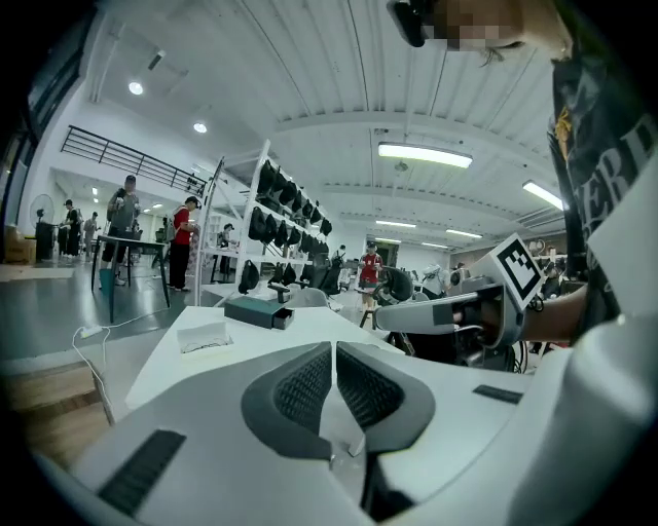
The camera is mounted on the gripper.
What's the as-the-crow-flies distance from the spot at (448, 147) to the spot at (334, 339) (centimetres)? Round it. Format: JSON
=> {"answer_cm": 272}
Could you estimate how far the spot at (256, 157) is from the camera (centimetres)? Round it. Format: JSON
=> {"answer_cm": 112}
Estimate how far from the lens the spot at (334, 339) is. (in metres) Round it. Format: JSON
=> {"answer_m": 0.62}
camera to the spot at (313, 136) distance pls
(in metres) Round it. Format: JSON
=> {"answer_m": 1.94}
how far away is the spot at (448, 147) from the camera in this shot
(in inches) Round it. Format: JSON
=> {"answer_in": 61}
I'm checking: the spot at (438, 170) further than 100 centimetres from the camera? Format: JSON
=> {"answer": true}
